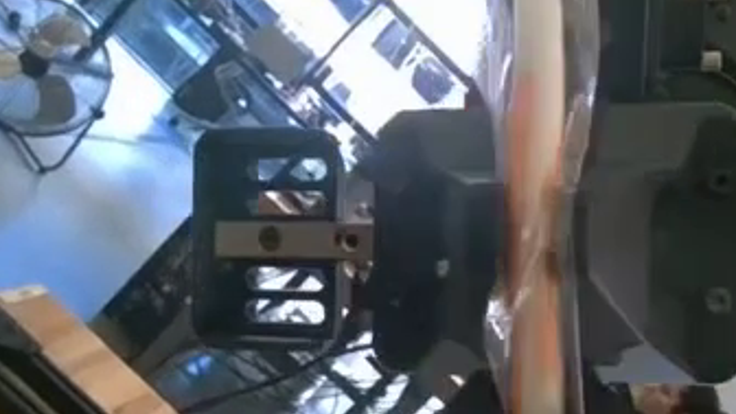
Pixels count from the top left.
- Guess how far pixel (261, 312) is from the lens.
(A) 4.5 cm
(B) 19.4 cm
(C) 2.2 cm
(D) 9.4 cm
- B
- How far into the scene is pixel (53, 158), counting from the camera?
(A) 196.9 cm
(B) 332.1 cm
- B
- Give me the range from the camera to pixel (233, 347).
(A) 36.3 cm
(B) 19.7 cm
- B
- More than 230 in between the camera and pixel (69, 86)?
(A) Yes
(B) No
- B
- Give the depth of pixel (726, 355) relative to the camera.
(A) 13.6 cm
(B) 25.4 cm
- A
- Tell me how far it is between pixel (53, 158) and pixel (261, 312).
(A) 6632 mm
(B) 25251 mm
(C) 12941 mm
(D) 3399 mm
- D
